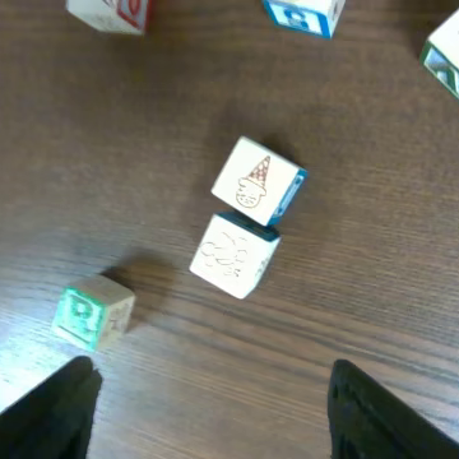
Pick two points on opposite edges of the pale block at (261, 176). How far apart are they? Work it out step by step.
True size ≈ 3.0 cm
Edge pixels: (241, 211), (276, 153)
Size in pixels = √((276 - 241)² + (211 - 153)²) = 68 px
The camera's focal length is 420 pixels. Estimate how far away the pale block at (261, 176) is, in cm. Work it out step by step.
Distance from the camera = focal length · true size / size in pixels = 420 · 3.0 / 68 = 18.5 cm
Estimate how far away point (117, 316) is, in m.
0.24
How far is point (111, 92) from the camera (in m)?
0.24
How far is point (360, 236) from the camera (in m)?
0.20
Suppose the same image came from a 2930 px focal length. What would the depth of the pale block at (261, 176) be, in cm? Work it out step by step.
Distance from the camera = focal length · true size / size in pixels = 2930 · 3.0 / 68 = 129.3 cm
